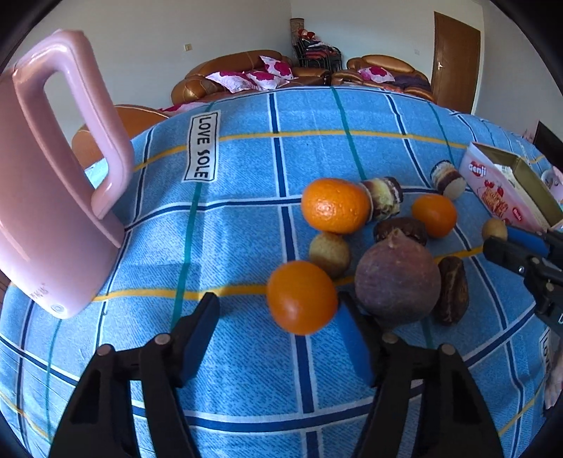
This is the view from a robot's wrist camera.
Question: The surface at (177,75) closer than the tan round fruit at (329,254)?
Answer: No

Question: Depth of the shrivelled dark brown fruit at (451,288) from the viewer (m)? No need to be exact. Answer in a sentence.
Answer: The shrivelled dark brown fruit at (451,288) is at a depth of 0.09 m.

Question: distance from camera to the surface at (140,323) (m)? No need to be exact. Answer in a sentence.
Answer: The surface at (140,323) lies at roughly 0.12 m from the camera.

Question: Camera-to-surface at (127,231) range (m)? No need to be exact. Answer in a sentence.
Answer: Relative to the camera, the surface at (127,231) sits at a depth of 0.18 m.

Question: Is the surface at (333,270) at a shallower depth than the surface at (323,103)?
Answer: Yes

